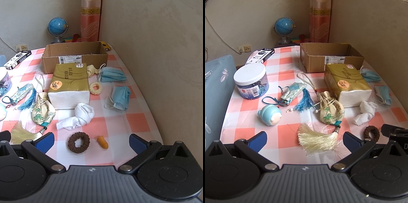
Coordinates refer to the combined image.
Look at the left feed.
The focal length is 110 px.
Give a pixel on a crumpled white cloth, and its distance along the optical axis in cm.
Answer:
(80, 117), 24.4 cm

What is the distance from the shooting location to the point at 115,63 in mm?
484

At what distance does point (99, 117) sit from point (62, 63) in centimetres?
23.0

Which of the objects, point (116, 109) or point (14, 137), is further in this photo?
point (116, 109)

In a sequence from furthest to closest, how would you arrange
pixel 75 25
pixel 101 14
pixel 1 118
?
pixel 75 25 → pixel 101 14 → pixel 1 118

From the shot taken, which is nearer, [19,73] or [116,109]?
[116,109]

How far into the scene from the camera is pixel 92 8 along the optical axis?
2.364ft

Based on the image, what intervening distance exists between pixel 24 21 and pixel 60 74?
4.371 ft

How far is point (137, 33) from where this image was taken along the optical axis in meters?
0.360

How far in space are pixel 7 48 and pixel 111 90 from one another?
63.20 inches

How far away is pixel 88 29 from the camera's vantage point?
85.6 cm

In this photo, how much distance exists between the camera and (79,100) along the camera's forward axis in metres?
0.276

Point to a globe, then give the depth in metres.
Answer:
[58, 29], 0.971 metres

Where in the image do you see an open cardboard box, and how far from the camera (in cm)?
[74, 58], 36.8 cm

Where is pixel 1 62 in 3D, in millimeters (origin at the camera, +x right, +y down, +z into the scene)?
(-838, -354, 676)

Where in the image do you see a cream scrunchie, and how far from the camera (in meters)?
(95, 88), 0.359 meters

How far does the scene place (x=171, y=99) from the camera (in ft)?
0.805

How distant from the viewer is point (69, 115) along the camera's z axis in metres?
0.282

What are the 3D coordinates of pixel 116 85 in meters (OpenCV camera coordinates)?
(0.050, -0.053, 0.378)

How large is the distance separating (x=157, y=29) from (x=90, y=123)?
1.031 ft

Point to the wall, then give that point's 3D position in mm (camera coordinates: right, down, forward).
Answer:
(166, 62), at (165, -100, 250)

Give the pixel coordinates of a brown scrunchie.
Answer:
[78,142]

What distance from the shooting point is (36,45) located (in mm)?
1185
